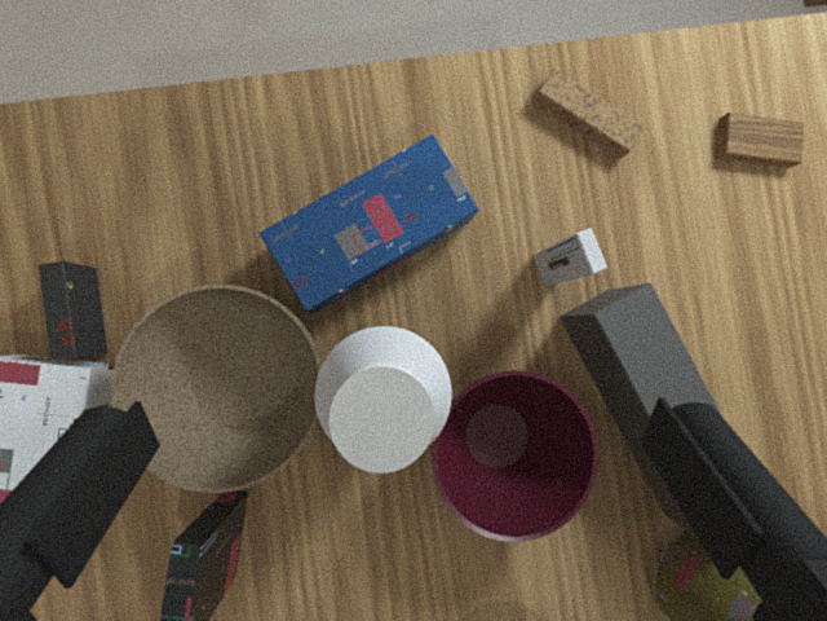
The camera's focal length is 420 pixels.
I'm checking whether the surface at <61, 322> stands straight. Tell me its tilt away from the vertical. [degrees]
90
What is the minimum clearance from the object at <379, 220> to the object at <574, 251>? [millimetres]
46
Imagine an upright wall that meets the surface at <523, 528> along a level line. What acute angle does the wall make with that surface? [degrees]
15
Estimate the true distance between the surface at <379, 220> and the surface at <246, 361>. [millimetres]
118
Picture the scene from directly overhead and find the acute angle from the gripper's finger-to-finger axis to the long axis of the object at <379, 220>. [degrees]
31
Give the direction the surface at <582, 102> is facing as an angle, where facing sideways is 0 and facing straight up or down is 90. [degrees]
90
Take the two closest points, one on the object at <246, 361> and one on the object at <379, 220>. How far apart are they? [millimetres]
6
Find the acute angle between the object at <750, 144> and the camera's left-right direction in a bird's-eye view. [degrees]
6
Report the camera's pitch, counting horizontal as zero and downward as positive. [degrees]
86
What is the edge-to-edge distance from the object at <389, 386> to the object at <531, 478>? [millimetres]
10
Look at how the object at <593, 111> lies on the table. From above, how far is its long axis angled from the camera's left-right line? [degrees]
32
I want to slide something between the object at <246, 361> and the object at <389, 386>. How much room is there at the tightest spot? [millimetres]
6
